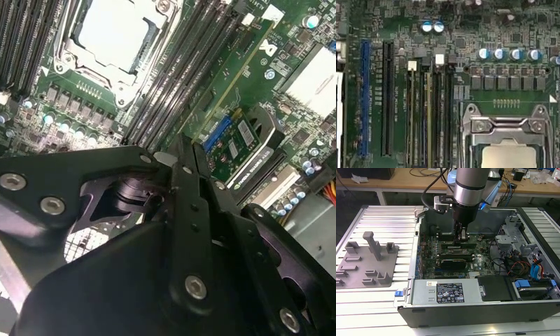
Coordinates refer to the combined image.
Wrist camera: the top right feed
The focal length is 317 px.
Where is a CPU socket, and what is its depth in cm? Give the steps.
Pixel: (506, 162)
Endpoints: (460, 157), (553, 158)
Apparent span = sqrt((553 - 460)^2 + (158 - 157)^2) = 93 px
Physical span: about 7.4 cm
Distance = focal length * physical span / apparent span = 317 * 7.4 / 93 = 25.2 cm
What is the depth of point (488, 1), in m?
0.259
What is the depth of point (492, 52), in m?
0.257
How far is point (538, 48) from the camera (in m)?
0.258
